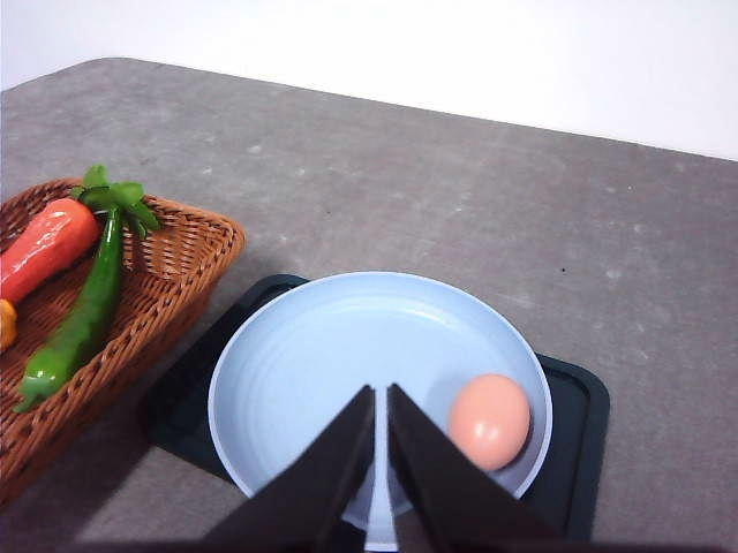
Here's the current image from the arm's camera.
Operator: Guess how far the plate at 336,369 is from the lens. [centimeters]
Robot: Looks like 35.0cm.
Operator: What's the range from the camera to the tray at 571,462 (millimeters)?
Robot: Its depth is about 303mm.
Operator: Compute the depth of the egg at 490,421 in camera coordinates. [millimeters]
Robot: About 279mm from the camera.
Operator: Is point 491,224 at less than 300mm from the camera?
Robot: no
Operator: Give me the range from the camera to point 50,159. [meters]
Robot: About 0.596m.
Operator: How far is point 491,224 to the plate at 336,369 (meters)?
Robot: They're about 0.235m apart.
